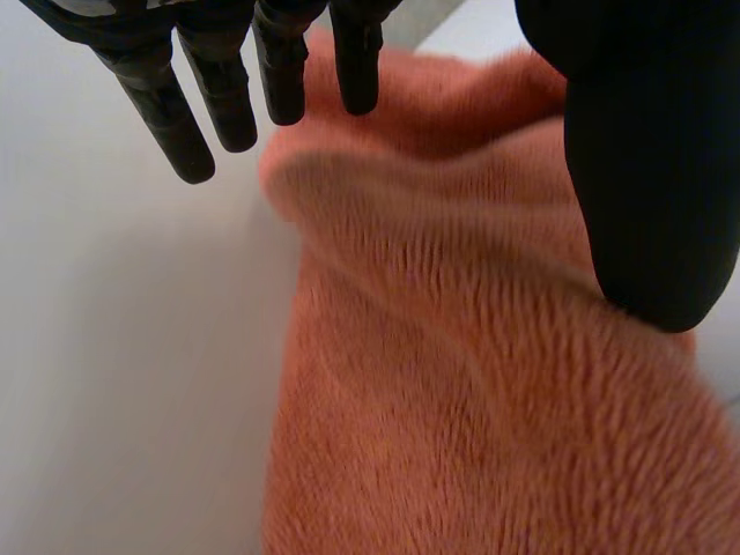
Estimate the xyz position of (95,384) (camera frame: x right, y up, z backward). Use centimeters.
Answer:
(-17.3, -6.5, -28.2)

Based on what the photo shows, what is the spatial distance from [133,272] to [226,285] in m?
0.061

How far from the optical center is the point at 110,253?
30.2 centimetres

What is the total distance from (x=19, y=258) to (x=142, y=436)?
14.1cm

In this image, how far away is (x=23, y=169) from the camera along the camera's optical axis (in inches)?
11.95

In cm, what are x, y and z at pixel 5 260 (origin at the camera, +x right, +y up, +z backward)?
(-23.5, 1.3, -28.9)

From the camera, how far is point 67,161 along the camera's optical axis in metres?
0.311

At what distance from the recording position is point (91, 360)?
285 millimetres

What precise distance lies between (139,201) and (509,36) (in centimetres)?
32.2

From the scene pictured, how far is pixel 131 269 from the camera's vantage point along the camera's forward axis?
0.302 meters

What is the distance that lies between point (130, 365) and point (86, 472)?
66mm

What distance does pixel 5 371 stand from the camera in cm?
27.5

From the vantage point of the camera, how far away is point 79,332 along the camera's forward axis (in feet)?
0.944

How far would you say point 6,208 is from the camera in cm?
29.6

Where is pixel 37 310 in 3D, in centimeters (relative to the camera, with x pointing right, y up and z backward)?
(-21.2, -1.9, -28.6)

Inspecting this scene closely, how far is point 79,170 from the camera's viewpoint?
0.311 meters
